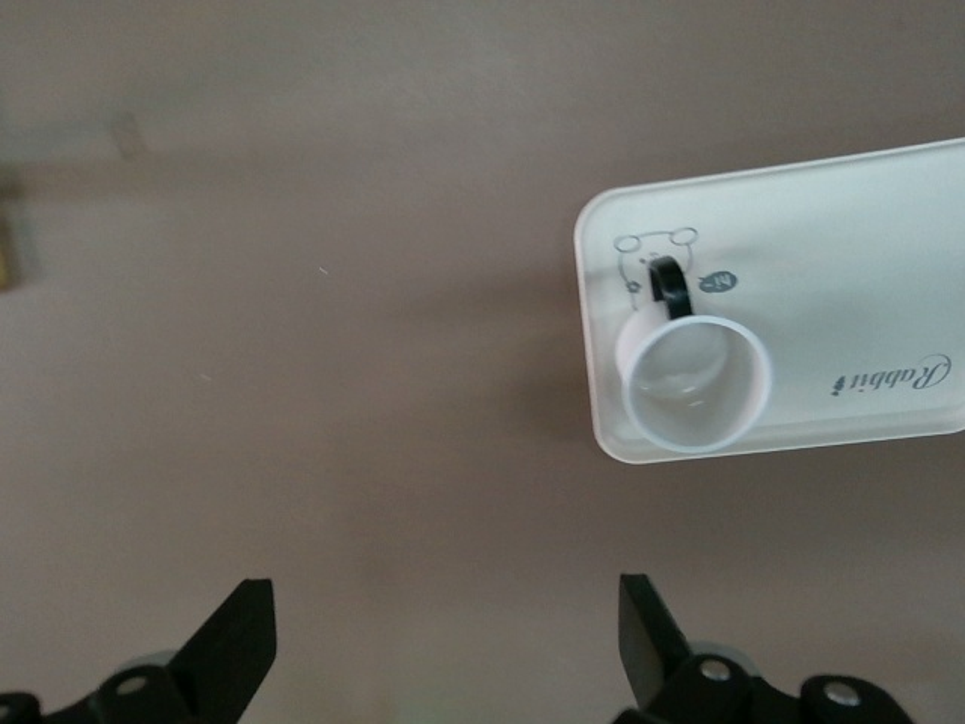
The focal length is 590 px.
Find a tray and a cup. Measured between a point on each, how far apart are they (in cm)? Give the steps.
Tray: at (836, 255), depth: about 42.3 cm
Cup: at (695, 370), depth: about 46.0 cm
Gap across the image: about 12.3 cm
Depth gap = 46.0 - 42.3 = 3.7 cm
Straight-line distance = sqrt(gap across the image^2 + depth gap^2) = sqrt(12.3^2 + 3.7^2) = 12.8 cm
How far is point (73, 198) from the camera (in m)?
0.457
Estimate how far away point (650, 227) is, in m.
0.427
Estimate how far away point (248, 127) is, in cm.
43.0
